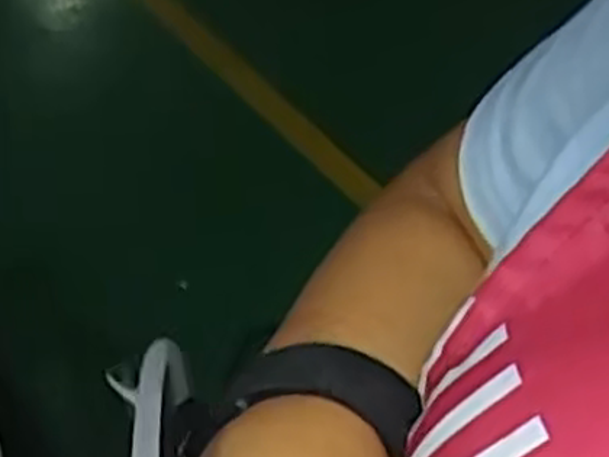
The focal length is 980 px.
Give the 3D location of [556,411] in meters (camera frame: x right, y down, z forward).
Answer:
(0.051, 0.040, 0.227)

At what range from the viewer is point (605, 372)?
0.23 metres

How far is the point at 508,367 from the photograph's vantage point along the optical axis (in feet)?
0.79

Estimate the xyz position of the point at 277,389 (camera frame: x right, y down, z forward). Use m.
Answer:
(-0.008, 0.047, 0.291)

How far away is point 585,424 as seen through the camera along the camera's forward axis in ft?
0.72

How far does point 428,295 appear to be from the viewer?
1.085ft

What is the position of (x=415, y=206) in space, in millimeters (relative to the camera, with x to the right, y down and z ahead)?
(35, -6, 361)

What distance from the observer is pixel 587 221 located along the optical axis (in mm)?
240

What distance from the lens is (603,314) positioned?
0.768 feet

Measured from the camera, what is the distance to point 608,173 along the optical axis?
0.23 m

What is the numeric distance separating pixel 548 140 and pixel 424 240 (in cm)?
5.4

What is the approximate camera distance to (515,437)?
0.23m

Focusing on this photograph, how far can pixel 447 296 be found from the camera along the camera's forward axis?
33.0 cm
